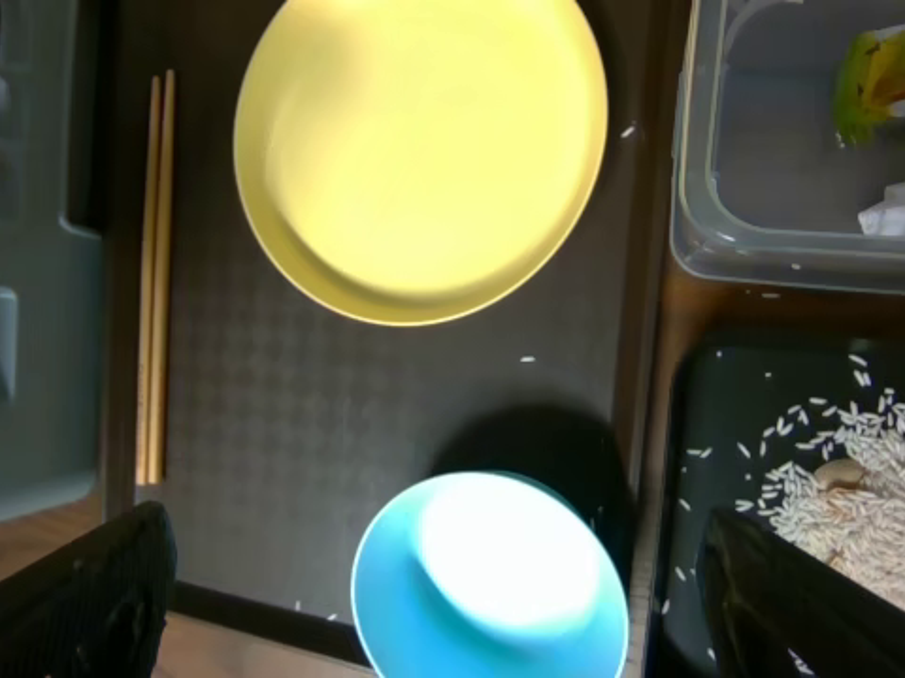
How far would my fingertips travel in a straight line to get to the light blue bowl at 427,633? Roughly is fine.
The fingertips are 9 inches from the light blue bowl at 427,633.

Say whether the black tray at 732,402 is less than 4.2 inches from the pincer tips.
No

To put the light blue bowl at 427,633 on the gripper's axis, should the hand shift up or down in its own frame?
In gripper coordinates, pointing straight at the light blue bowl at 427,633 requires the gripper to move down.

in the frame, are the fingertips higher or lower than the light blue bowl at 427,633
The fingertips are higher in the frame.

